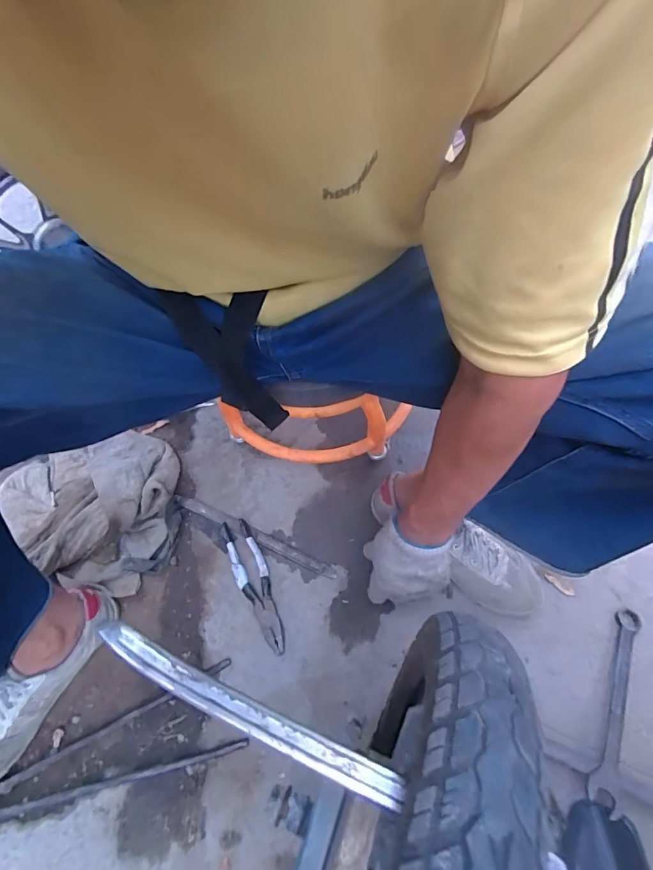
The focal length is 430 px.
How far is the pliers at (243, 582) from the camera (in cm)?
63.8
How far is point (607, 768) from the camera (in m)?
0.55
